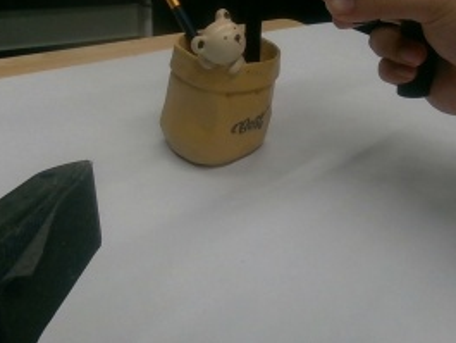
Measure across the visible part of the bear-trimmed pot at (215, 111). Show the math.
Actual size ≈ 7.5 cm
Edge pixels: (167, 90), (270, 108)
Apparent size = √((270 − 167)² + (108 − 90)²) = 105 px
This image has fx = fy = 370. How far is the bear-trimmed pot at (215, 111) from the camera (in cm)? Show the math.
Distance = focal length × actual size ÷ apparent size = 370 × 7.5 ÷ 105 = 26.4 cm
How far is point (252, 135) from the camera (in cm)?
27.5
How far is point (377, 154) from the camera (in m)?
0.320
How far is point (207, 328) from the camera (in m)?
0.173
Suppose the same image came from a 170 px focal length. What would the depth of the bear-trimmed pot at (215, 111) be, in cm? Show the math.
Distance = focal length × actual size ÷ apparent size = 170 × 7.5 ÷ 105 = 12.1 cm
